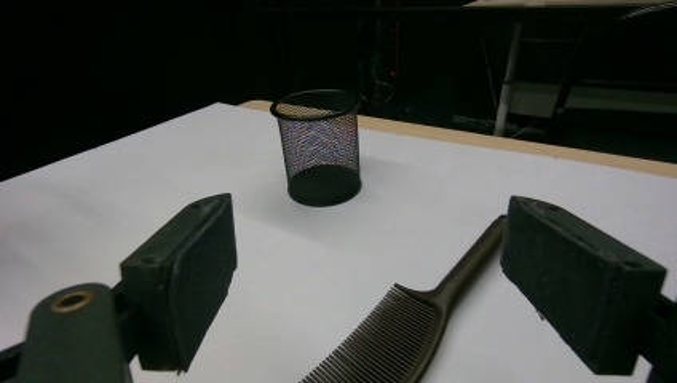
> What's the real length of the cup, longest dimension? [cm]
12.6
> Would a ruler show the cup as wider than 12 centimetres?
Nope
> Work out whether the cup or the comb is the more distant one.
cup
